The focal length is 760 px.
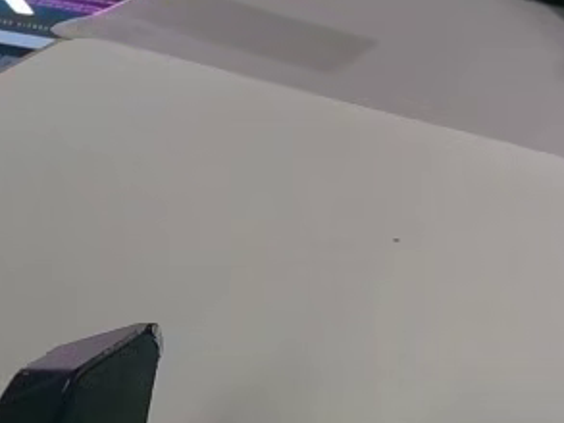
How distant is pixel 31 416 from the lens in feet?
0.237

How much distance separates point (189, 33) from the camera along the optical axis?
33.6 cm

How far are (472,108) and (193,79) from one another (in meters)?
0.108

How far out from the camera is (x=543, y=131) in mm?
292

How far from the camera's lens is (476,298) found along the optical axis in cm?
18.9

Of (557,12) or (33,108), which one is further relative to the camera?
(557,12)

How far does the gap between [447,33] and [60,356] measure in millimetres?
336

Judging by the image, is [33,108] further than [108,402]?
Yes

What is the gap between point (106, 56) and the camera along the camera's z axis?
30.5 centimetres

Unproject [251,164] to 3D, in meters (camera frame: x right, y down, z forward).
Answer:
(-0.009, -0.014, 0.243)

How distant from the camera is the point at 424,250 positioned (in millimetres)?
208

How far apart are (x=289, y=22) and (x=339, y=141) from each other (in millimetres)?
124

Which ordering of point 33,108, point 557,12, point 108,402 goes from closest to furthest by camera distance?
point 108,402, point 33,108, point 557,12

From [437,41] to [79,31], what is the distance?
0.163m

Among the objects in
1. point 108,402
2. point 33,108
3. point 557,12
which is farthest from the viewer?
point 557,12

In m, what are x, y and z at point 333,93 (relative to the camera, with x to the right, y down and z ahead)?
(0.020, -0.045, 0.298)

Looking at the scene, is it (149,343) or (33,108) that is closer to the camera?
(149,343)

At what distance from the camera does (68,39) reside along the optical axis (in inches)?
12.53

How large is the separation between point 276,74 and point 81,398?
244mm

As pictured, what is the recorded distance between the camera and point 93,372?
0.267 ft

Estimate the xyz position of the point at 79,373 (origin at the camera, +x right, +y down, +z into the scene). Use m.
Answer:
(-0.021, 0.017, 0.079)

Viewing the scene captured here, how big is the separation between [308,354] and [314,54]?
0.629ft

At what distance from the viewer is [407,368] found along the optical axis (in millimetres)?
164
